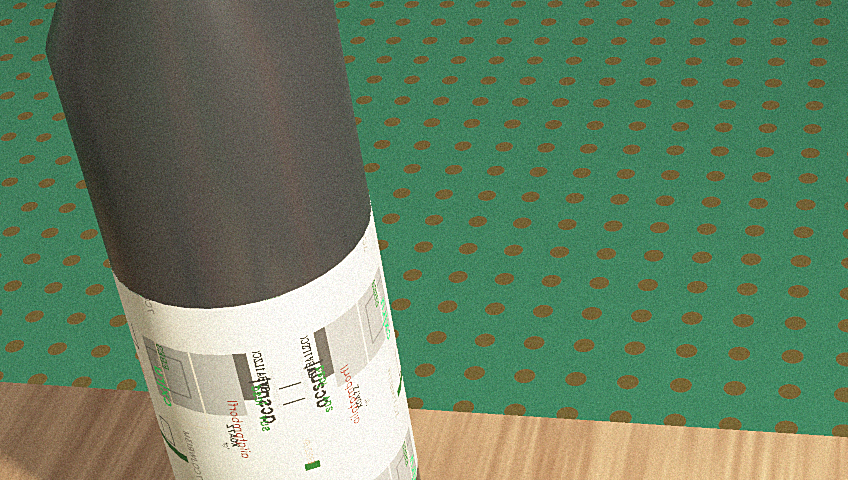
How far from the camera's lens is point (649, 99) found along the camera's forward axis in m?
2.10

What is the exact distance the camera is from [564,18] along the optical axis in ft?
7.57

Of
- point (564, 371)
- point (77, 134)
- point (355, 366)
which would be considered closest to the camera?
point (77, 134)

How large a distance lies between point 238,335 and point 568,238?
1.39 metres

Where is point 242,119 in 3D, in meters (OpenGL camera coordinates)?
(-0.052, 0.035, -0.461)

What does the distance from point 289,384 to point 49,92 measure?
189.7 centimetres

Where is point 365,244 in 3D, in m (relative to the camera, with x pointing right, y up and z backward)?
(-0.019, -0.001, -0.520)

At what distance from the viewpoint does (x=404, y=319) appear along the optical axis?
1795 millimetres

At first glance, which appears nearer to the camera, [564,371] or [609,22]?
[564,371]

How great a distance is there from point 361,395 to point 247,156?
108 millimetres

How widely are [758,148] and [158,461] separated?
1.42 meters

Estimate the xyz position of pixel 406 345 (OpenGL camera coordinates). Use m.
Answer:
(-0.019, -0.115, -1.757)

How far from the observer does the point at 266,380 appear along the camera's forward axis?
1.688 feet

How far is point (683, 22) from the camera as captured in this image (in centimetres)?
225.3

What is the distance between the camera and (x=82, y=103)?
0.47m

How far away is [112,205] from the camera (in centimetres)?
48.8

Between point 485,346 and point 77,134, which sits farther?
point 485,346

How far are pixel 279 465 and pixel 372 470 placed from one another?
3.7cm

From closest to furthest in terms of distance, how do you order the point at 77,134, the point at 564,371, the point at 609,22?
the point at 77,134, the point at 564,371, the point at 609,22

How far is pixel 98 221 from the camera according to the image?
0.51 m

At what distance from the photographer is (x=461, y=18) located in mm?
2348

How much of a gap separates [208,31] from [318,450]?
0.16m
